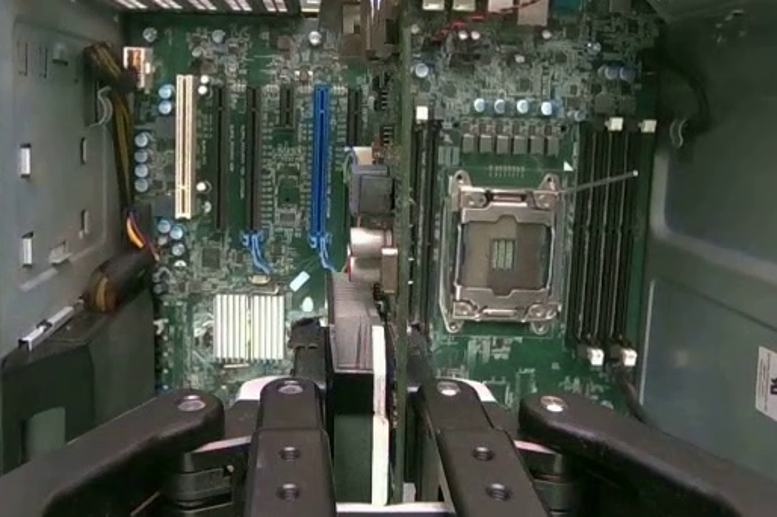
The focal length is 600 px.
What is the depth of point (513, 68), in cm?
36.3
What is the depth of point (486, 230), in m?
0.369
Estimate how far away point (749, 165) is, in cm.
29.0
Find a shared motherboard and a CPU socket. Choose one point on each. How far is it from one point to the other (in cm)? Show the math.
Shared motherboard: at (284, 174), depth ≈ 36.8 cm
CPU socket: at (499, 262), depth ≈ 37.1 cm
Difference across the image ≈ 14.4 cm
Depth difference = 37.1 - 36.8 = 0.3 cm
Distance = √(difference across the image² + depth difference²) = √(14.4² + 0.3²) = 14.4 cm
